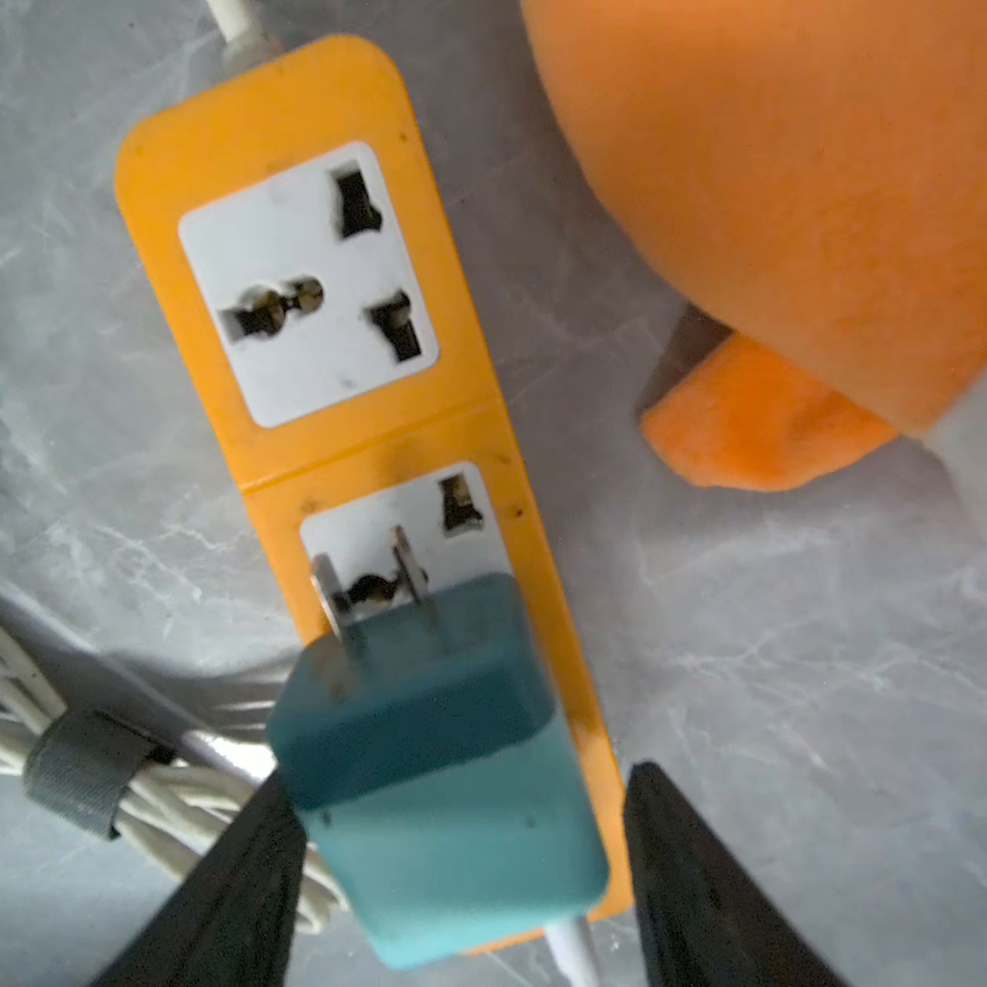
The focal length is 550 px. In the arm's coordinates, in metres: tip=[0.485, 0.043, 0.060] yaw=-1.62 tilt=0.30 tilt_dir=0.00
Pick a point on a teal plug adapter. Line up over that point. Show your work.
Teal plug adapter: at (437, 743)
Where the gripper would land: (452, 795)
Offset right in the picture ~ -0.001 m
Offset up in the picture ~ 0.020 m
Picture right, in the arm's axes = (cos(yaw), sin(yaw)) = (cos(-1.62), sin(-1.62)) = (-0.049, -0.999)
Picture up, in the arm's axes = (-sin(yaw), cos(yaw)) = (0.999, -0.049)
Move = offset right * picture right + offset up * picture up = -0.001 * (-0.049, -0.999) + 0.020 * (0.999, -0.049) = (0.020, 0.000) m
Goal = tip + move = (0.485, 0.043) + (0.020, 0.000) = (0.505, 0.043) m
Length of the move = sqrt(0.020**2 + 0.000**2) = 0.02000 m
Lined up already (within 0.02 m)? 0.02000 >= 0.02, so no
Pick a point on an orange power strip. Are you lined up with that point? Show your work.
Orange power strip: at (267, 86)
Where the gripper would land: (452, 795)
Offset right in the picture ~ -0.028 m
Offset up in the picture ~ 0.107 m
Picture right, in the arm's axes = (cos(yaw), sin(yaw)) = (cos(-1.62), sin(-1.62)) = (-0.049, -0.999)
Picture up, in the arm's axes = (-sin(yaw), cos(yaw)) = (0.999, -0.049)
Move = offset right * picture right + offset up * picture up = -0.028 * (-0.049, -0.999) + 0.107 * (0.999, -0.049) = (0.108, 0.023) m
Goal = tip + move = (0.485, 0.043) + (0.108, 0.023) = (0.593, 0.066) m
Length of the move = sqrt(0.108**2 + 0.023**2) = 0.110 m
Lined up (within 0.02 m)? 0.110 >= 0.02, so no
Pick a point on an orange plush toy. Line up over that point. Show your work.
Orange plush toy: at (832, 214)
Where the gripper would land: (452, 795)
Offset right in the picture ~ 0.048 m
Offset up in the picture ~ 0.085 m
Picture right, in the arm's axes = (cos(yaw), sin(yaw)) = (cos(-1.62), sin(-1.62)) = (-0.049, -0.999)
Picture up, in the arm's axes = (-sin(yaw), cos(yaw)) = (0.999, -0.049)
Move = offset right * picture right + offset up * picture up = 0.048 * (-0.049, -0.999) + 0.085 * (0.999, -0.049) = (0.083, -0.052) m
Goal = tip + move = (0.485, 0.043) + (0.083, -0.052) = (0.568, -0.009) m
Length of the move = sqrt(0.083**2 + (-0.052)**2) = 0.098 m
Lined up already (within 0.02 m)? 0.098 >= 0.02, so no
